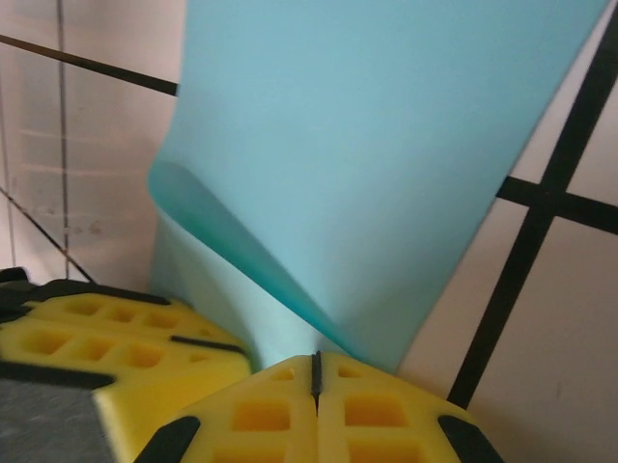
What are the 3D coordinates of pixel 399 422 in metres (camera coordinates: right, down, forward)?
(0.016, 0.034, 0.068)

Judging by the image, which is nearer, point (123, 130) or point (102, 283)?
point (123, 130)

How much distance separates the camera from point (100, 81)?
15.0cm

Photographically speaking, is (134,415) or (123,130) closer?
(134,415)

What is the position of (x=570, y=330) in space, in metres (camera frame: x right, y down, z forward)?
(0.043, 0.016, 0.062)

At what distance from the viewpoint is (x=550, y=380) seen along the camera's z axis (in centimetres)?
6.5

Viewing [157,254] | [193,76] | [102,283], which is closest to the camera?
[193,76]

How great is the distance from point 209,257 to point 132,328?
0.030m

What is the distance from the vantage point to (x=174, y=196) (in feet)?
0.425

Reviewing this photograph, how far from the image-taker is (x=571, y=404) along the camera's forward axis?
2.51 inches

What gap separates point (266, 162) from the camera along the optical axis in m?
0.100

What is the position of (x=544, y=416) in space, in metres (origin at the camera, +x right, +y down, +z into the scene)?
(0.042, 0.032, 0.067)

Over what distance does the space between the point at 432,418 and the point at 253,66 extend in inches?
3.47

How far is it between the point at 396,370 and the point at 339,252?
0.029 m

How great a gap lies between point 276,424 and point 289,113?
0.069 meters

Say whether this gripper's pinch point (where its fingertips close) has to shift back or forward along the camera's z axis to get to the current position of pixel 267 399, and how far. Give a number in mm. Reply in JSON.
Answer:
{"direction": "back", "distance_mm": 23}

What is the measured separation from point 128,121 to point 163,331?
3.17 inches

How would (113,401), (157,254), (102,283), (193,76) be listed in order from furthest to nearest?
(102,283)
(157,254)
(193,76)
(113,401)

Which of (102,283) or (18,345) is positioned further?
(102,283)

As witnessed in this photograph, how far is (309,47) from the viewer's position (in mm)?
86

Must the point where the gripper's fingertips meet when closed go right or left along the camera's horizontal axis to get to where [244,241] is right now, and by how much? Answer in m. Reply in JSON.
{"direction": "left", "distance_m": 0.021}

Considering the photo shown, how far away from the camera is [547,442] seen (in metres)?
0.067

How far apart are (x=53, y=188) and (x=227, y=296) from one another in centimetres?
14.6

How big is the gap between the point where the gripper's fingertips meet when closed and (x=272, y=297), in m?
0.025

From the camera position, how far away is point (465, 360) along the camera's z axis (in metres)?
0.074

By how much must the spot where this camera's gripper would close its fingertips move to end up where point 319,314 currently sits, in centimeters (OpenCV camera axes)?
(0.1, -1.4, 0.4)

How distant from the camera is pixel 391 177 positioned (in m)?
0.078
